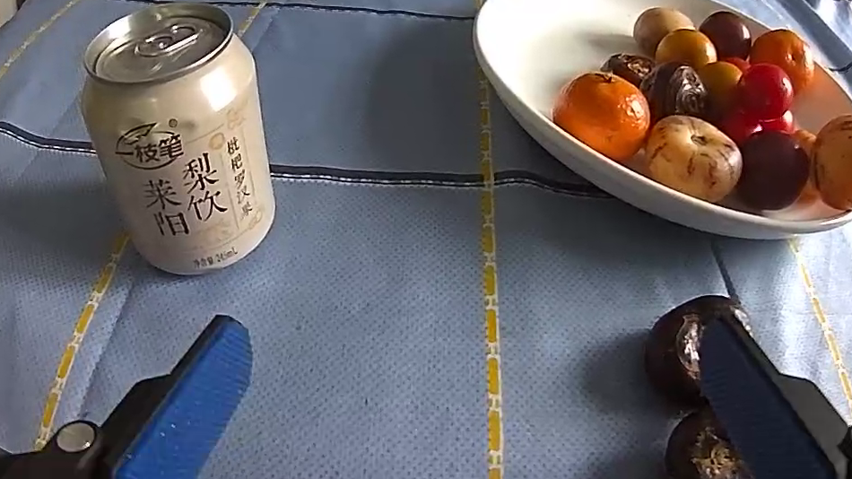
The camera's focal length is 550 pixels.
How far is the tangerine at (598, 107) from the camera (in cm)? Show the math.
True size ≈ 4.3 cm
Opposite edges: (565, 87), (646, 136)
Size in the image = √((646 - 565)² + (136 - 87)²) = 95 px
Distance = focal length × true size / size in the image = 550 × 4.3 / 95 = 24.9 cm
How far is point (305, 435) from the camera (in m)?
0.16
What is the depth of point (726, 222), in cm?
20.8
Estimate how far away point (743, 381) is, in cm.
9.0
